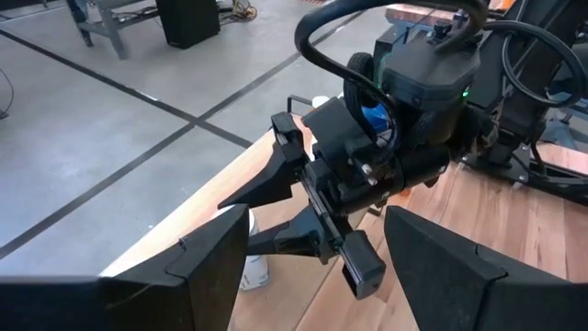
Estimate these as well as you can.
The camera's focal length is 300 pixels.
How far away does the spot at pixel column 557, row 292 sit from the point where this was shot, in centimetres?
4.6 cm.
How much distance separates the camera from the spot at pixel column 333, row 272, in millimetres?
466 mm.
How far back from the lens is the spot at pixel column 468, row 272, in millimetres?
64 mm.
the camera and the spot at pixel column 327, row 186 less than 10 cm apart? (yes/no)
No.
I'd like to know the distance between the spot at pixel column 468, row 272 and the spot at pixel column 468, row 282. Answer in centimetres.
0.2 cm.
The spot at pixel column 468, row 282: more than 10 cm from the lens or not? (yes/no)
No.
